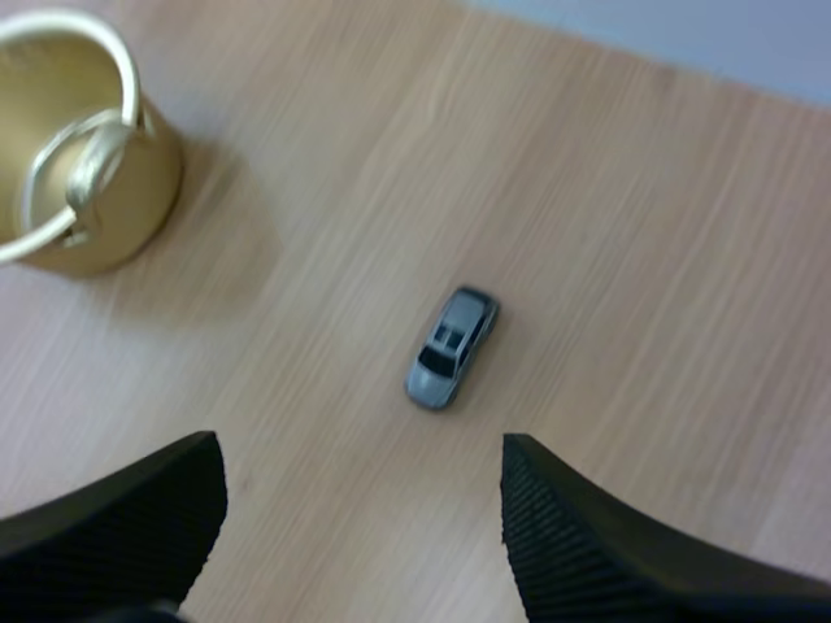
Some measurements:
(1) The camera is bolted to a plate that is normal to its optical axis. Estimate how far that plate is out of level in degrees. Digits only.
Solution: 19
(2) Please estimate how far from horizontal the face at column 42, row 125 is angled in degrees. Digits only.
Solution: 73
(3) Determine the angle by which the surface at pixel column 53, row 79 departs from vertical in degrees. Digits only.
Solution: 10
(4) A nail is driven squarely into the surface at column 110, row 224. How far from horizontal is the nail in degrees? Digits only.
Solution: 17
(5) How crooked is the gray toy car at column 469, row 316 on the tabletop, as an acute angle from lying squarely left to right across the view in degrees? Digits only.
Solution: 60
